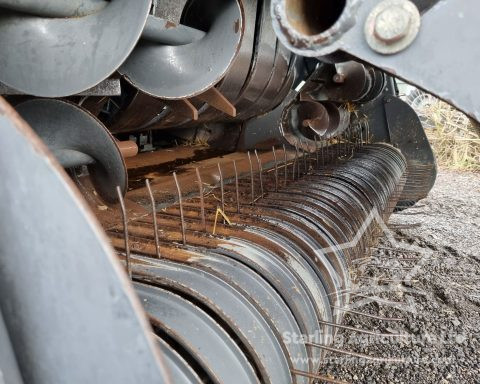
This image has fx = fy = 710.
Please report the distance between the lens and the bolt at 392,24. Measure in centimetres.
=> About 56.9 centimetres from the camera.
